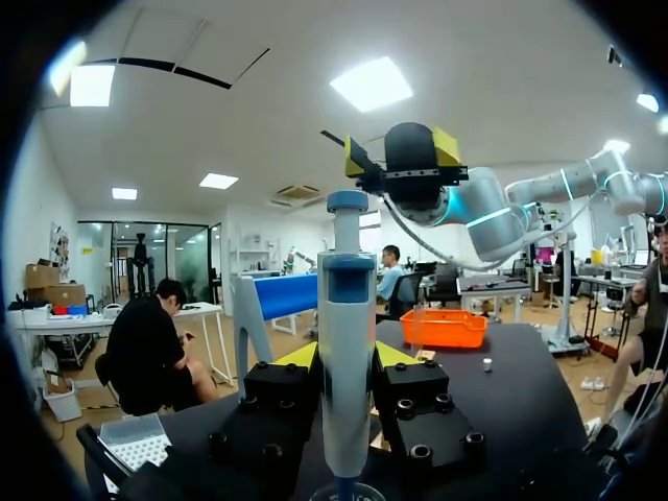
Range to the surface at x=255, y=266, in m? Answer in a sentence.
The estimated depth of the surface at x=255, y=266 from the camera is 4.86 m.
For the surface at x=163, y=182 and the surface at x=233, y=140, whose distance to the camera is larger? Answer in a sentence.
Out of the surface at x=163, y=182 and the surface at x=233, y=140, the one further from the camera is the surface at x=163, y=182.
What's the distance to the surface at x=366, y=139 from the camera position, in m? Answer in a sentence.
The surface at x=366, y=139 has a depth from the camera of 2.58 m.
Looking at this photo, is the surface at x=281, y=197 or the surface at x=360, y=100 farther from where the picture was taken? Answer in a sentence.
As for the surface at x=281, y=197 and the surface at x=360, y=100, the farther away is the surface at x=281, y=197.
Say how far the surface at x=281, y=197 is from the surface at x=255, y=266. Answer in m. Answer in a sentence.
The direct distance between the surface at x=281, y=197 and the surface at x=255, y=266 works out to 1.69 m.
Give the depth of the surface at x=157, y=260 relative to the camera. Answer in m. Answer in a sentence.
The surface at x=157, y=260 sits 3.98 m from the camera.
